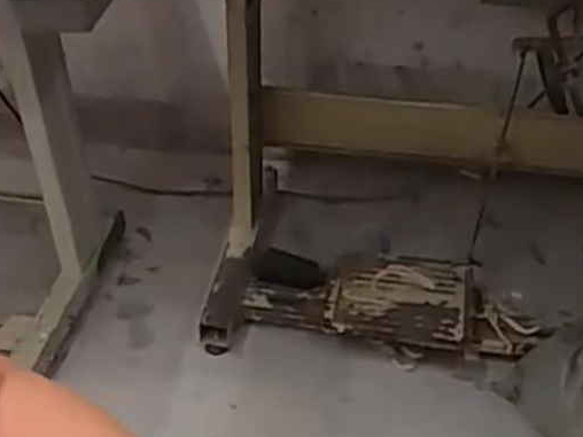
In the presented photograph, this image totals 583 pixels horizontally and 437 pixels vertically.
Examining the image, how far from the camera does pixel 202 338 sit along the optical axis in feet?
4.382

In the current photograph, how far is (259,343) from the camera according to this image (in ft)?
4.560

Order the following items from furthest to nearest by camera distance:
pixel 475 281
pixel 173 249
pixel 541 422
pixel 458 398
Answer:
pixel 173 249 → pixel 475 281 → pixel 458 398 → pixel 541 422

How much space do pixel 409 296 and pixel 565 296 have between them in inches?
16.79

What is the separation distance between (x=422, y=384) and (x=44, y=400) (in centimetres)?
107.9

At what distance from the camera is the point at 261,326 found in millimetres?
1390

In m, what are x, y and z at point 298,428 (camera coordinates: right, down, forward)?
(0.011, 0.319, 1.245)

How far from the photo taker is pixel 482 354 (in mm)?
1332

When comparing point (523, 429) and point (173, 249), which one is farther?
point (173, 249)

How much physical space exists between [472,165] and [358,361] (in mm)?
431

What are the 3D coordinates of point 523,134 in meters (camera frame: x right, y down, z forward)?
(0.395, -0.142, 1.411)

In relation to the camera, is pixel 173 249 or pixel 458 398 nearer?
pixel 458 398

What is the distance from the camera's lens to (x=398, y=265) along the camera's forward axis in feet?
4.634

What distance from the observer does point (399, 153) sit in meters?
1.489

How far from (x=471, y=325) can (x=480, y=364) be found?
64mm

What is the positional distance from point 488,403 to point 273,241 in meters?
0.540

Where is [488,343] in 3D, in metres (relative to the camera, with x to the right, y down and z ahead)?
(0.317, 0.202, 1.329)

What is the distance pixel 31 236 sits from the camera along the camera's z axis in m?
1.445

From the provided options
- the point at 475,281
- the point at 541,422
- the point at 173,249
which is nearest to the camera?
the point at 541,422

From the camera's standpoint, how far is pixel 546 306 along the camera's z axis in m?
1.655

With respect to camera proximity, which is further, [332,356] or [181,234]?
[181,234]

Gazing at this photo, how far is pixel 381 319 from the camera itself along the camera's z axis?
1337 millimetres

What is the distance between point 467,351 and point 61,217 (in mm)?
704
